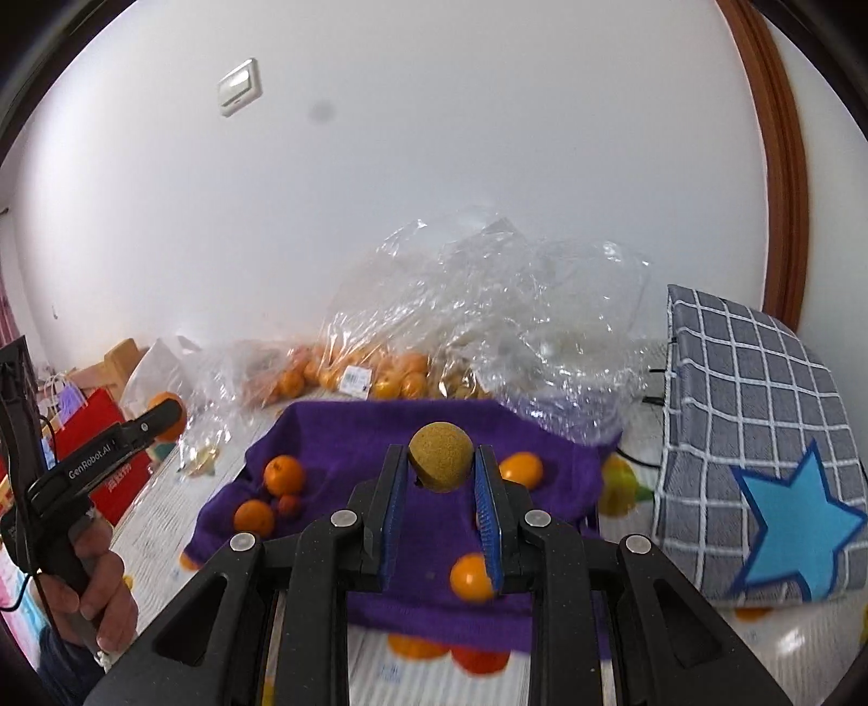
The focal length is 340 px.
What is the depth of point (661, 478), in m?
0.212
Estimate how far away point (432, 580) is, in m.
0.206
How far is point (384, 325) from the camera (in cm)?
43.9
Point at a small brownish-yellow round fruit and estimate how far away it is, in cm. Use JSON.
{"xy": [441, 456], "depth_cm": 10.9}
